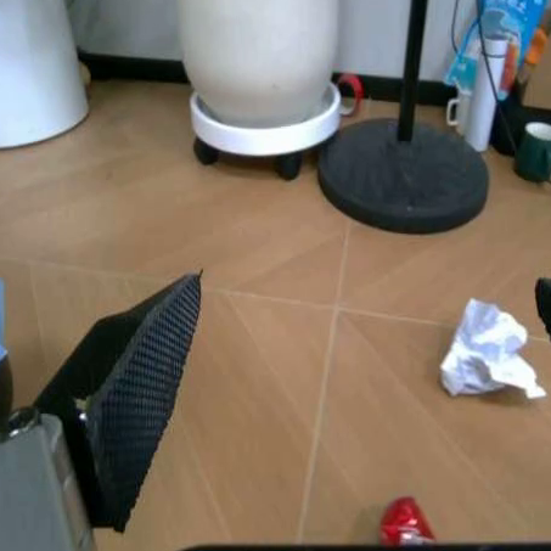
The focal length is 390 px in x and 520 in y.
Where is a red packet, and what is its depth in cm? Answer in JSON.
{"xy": [405, 521], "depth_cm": 41.7}
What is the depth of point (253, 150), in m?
0.91
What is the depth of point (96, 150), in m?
1.07
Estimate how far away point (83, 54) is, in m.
1.42
